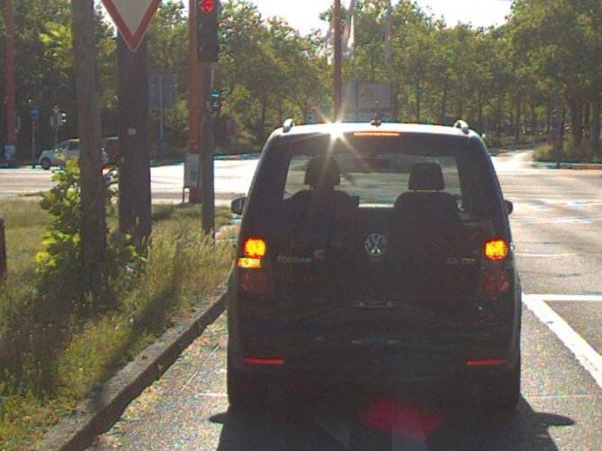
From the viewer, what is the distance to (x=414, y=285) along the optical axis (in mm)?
8037

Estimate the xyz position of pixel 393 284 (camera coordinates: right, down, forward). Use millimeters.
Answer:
(515, 312, 8038)

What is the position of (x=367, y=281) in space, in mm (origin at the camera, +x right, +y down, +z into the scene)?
(367, 294, 7990)

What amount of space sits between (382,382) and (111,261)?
15.4 ft

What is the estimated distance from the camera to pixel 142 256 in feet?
43.0

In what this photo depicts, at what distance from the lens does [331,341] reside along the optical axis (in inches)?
315

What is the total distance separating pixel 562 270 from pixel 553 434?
10235mm

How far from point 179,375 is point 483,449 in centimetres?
284

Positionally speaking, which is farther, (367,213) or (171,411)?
(367,213)

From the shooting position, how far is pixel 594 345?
1116 cm

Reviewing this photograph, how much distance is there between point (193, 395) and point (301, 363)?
0.90 m

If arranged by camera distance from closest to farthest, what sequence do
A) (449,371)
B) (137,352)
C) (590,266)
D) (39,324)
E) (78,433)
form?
(78,433) < (449,371) < (137,352) < (39,324) < (590,266)

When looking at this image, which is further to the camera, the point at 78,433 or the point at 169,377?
the point at 169,377

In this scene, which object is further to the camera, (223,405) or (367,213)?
(367,213)

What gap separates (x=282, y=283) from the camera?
26.2 feet

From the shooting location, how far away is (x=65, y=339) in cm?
932

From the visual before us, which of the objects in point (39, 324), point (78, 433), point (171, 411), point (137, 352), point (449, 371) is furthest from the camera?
point (39, 324)

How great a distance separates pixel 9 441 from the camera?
687 cm

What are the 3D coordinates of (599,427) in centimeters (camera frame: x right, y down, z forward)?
(164, 106, 798)

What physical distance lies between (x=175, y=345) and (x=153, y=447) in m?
2.63

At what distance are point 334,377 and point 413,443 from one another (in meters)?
0.72

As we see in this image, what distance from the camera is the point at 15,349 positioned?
8.92m

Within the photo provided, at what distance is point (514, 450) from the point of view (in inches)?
294
